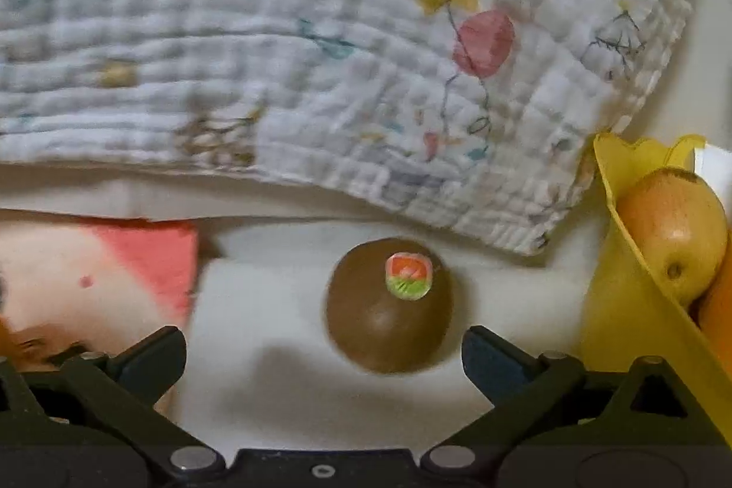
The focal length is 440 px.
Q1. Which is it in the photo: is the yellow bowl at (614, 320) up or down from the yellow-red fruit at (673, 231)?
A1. Down

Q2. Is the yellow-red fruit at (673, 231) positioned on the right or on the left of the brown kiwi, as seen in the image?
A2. Right

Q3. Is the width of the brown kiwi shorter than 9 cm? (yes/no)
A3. Yes

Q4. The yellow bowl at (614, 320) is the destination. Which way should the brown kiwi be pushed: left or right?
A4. Right

